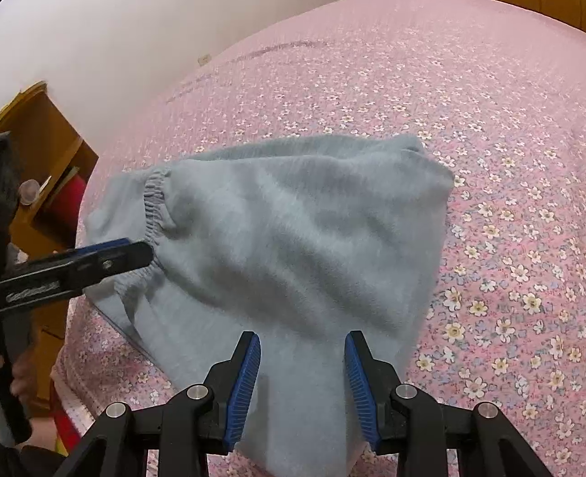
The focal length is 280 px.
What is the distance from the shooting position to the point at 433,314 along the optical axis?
0.440 feet

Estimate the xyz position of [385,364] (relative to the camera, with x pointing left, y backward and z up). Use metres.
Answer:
(-0.033, -0.088, -0.044)

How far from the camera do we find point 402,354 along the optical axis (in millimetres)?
126

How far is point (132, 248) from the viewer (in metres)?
0.186

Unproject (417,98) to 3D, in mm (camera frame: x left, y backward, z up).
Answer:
(-125, -244, 148)

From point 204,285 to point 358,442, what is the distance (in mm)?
134

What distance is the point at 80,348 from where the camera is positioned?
0.220m

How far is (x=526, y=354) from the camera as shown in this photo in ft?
0.338

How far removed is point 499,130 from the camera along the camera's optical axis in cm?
18.7

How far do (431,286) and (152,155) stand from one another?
38.4 cm

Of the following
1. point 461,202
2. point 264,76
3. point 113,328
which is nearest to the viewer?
point 461,202

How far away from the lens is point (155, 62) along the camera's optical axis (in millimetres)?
1287

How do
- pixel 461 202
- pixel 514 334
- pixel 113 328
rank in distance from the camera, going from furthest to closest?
pixel 113 328 → pixel 461 202 → pixel 514 334

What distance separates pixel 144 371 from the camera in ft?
0.590

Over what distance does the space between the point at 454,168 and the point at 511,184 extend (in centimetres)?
4.6

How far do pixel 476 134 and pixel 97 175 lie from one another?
574 millimetres

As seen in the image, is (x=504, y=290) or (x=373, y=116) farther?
(x=373, y=116)

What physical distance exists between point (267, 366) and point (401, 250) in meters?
0.099

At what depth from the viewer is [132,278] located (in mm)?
199

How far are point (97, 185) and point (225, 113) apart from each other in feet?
0.881

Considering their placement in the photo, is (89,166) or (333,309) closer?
(333,309)

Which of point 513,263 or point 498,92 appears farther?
point 498,92

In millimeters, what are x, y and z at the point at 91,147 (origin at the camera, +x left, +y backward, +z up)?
(1098, -1179, 527)
